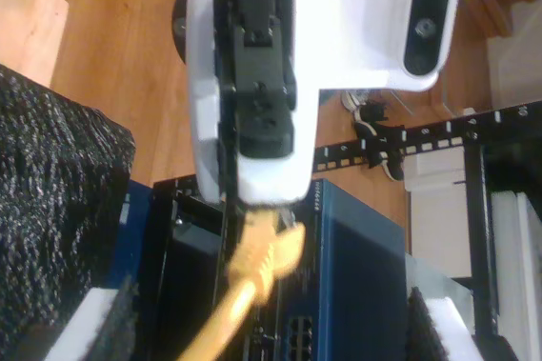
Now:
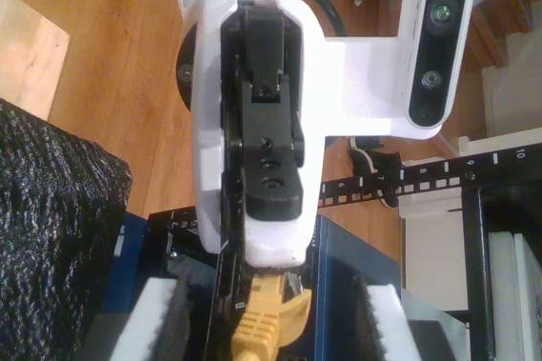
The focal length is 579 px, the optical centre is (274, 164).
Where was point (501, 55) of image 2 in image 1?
[506, 25]
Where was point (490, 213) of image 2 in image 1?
[492, 173]
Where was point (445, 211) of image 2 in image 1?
[450, 184]
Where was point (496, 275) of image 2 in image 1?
[499, 234]
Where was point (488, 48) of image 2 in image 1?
[493, 17]
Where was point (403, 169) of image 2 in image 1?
[405, 130]
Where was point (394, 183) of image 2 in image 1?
[397, 145]
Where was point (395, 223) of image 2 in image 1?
[401, 196]
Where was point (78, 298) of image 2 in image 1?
[85, 264]
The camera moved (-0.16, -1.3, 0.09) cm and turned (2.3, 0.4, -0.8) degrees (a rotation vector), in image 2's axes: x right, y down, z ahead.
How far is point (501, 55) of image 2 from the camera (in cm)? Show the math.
Same point in image 1: (506, 25)
Lens distortion: small
Corrected for the turn = (506, 25) rotated by (-2.3, -0.4, 0.8) degrees = (501, 53)
Disparity in y = 53 − 55 = -2 px, too small to triangulate
Depth by eye ≈ 418.9 cm
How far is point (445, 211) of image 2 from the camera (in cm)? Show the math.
Same point in image 1: (450, 184)
Lens distortion: small
Corrected for the turn = (450, 184) rotated by (-2.3, -0.4, 0.8) degrees = (446, 210)
Disparity in x = 446 − 445 = 1 px, too small to triangulate
Depth by eye ≈ 339.3 cm
